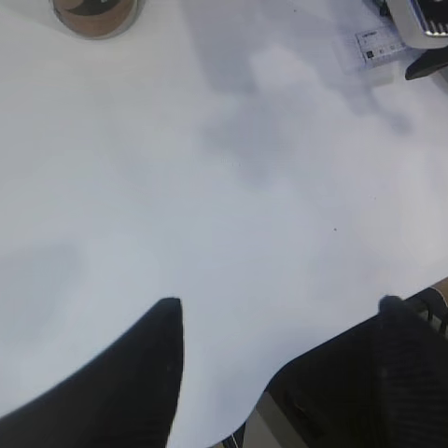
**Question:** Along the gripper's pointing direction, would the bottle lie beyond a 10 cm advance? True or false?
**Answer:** True.

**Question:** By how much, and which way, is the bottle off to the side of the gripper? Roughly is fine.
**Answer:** 12 cm to the left.

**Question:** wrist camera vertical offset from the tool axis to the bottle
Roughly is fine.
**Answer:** 8 cm up.

